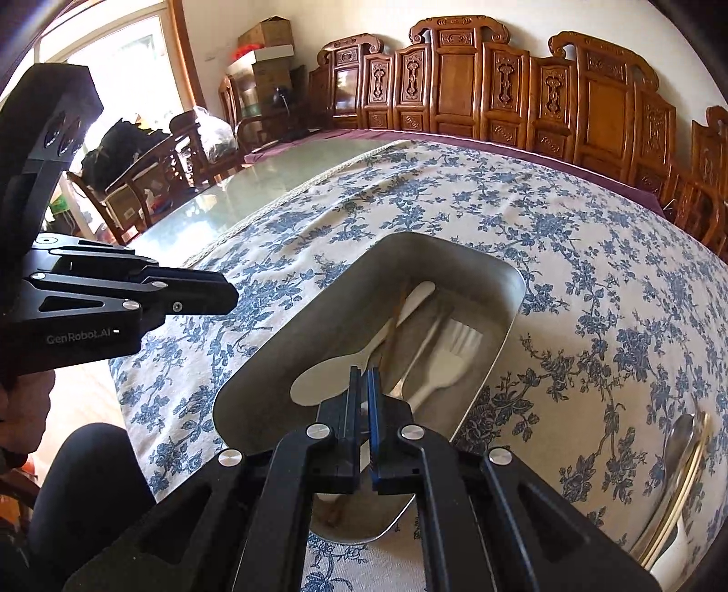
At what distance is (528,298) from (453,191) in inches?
9.34

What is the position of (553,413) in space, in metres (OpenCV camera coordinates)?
(0.135, 0.075, 0.155)

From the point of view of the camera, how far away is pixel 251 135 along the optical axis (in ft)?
4.50

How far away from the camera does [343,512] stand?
0.453 feet

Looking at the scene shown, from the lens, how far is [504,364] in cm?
19.1

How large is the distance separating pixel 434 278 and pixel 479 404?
4.62 inches

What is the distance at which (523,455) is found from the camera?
141mm

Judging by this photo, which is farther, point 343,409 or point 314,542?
point 314,542

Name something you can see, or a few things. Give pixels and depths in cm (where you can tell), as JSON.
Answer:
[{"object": "pale green glass tabletop", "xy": [282, 169]}, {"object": "window", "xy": [123, 59]}, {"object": "tray", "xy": [510, 292], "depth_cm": 19.2}, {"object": "chopstick", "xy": [395, 319], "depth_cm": 23.0}]

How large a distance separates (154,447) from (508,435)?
27.9 centimetres

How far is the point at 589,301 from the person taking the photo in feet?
0.70

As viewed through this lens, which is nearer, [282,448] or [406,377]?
[282,448]

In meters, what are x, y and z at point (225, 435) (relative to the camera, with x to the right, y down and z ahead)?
(-0.078, 0.073, 0.134)

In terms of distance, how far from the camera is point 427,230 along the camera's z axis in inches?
12.86

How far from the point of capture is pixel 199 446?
0.568ft

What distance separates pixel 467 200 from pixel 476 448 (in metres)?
0.34

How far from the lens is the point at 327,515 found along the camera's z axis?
13.7 cm

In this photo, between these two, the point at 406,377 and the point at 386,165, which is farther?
the point at 386,165
